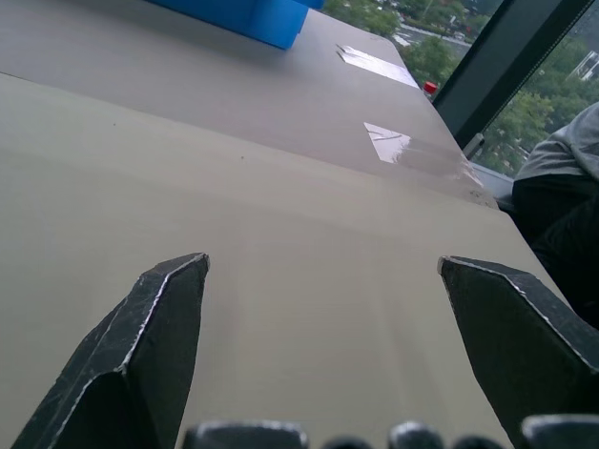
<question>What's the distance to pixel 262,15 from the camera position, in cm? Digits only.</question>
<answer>34.7</answer>
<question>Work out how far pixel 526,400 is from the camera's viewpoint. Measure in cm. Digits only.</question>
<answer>6.9</answer>
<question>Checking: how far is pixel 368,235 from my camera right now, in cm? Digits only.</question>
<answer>20.1</answer>
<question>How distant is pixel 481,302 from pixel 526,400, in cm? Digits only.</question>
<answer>2.1</answer>
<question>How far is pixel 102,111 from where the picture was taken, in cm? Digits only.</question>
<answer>18.7</answer>
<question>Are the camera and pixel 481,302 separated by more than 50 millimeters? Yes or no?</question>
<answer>yes</answer>
